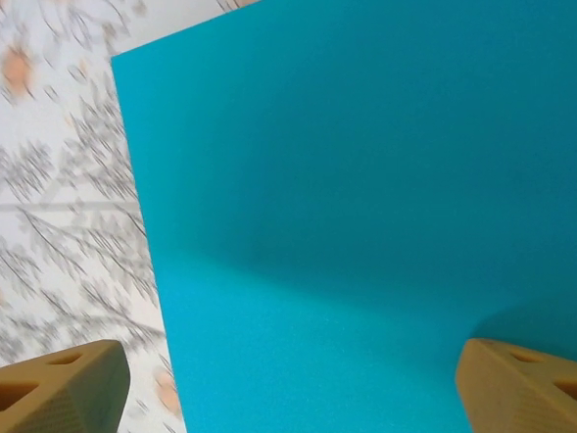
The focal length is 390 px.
closest to cam between the floral table at (x=57, y=180) and point (x=484, y=33)? Answer: point (x=484, y=33)
Tell me how far into the scene point (x=222, y=370) sits, measured from the camera. In millimetres, please. A rough figure will do. Leave out the unit. Answer: 125
Would you say point (x=359, y=235) sits under 60 mm away from the camera? Reply YES or NO. Answer: NO.
